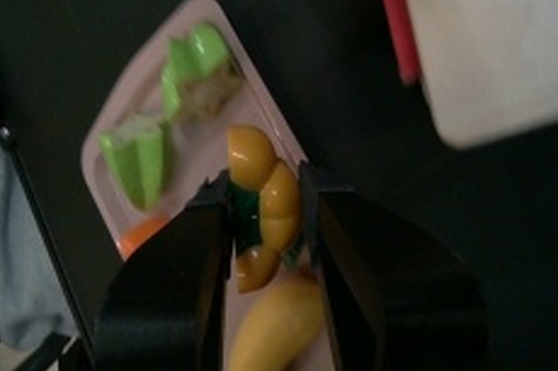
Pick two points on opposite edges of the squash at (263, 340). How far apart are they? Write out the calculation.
Physical size ≈ 3.8 cm
Edges: (238, 328), (297, 357)
Size in pixels = √((297 − 238)² + (357 − 328)²) = 66 px
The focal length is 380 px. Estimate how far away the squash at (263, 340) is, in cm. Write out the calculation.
Distance from the camera = focal length × physical size / size in pixels = 380 × 3.8 / 66 = 21.9 cm
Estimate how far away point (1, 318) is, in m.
0.571
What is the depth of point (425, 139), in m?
0.205
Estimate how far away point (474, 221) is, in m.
0.198
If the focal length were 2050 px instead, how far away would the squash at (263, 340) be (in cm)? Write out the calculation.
Distance from the camera = focal length × physical size / size in pixels = 2050 × 3.8 / 66 = 118.0 cm
